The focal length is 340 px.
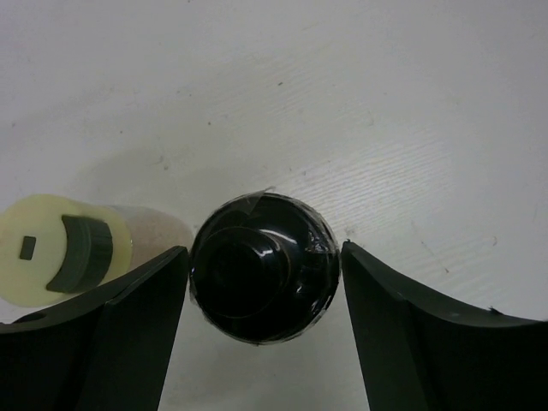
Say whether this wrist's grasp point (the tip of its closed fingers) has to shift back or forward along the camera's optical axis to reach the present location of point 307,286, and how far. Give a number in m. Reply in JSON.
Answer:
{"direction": "back", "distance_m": 0.031}

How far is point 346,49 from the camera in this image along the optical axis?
0.830 ft

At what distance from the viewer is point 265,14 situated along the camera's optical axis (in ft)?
0.869

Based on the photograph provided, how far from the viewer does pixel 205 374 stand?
0.223 metres

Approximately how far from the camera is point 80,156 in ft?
0.849

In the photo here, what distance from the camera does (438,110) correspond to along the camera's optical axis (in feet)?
0.782

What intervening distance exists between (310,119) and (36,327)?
21.4cm

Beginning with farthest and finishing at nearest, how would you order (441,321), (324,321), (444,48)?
(444,48), (324,321), (441,321)

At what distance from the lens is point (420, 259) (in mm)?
223

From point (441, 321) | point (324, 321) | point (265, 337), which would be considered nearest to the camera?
point (441, 321)

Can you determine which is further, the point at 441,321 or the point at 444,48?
the point at 444,48

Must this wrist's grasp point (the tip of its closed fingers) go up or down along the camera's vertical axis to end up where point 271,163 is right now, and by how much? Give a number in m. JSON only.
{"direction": "up", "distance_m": 0.051}

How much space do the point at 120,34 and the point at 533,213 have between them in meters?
0.337

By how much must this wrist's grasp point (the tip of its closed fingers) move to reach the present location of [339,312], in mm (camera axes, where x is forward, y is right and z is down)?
(73, 47, 50)

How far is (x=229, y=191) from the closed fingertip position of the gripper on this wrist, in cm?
10.3

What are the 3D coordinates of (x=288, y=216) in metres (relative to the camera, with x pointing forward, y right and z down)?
(0.125, 0.005, 0.003)

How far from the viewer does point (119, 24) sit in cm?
27.6

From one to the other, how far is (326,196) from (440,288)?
9.6cm

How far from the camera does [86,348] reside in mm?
72

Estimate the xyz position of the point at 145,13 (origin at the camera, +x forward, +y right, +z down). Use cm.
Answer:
(27.5, -10.8, -16.2)

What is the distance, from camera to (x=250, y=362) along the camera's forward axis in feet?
0.728

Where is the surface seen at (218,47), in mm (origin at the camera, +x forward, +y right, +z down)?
(263, -45, -127)

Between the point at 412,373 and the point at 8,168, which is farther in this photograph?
the point at 8,168

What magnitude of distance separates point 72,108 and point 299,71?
0.182m

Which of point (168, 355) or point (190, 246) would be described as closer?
point (168, 355)

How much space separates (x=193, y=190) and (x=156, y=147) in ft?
0.149

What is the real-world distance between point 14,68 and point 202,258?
28.9cm
